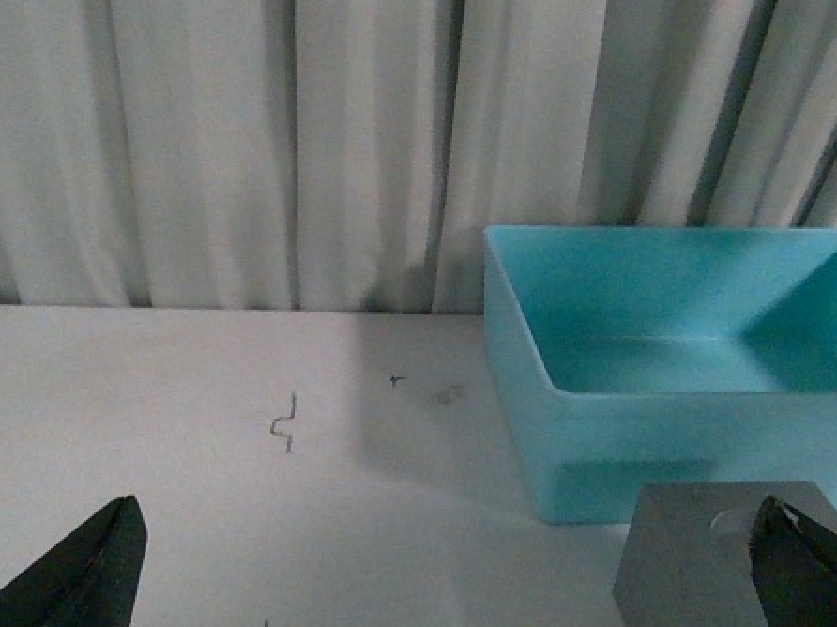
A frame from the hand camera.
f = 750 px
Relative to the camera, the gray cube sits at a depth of 32 centimeters.
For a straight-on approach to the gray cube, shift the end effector 13 centimeters to the right and 18 centimeters down.
